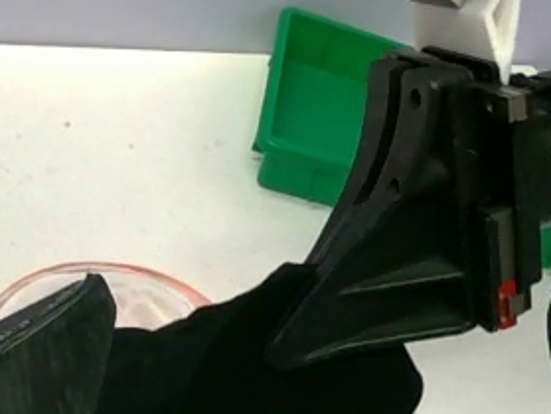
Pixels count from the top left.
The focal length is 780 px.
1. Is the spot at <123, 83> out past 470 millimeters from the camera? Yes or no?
yes
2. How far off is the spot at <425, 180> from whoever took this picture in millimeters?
272
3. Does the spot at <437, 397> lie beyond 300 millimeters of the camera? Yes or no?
yes
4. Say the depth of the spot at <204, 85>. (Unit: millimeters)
794
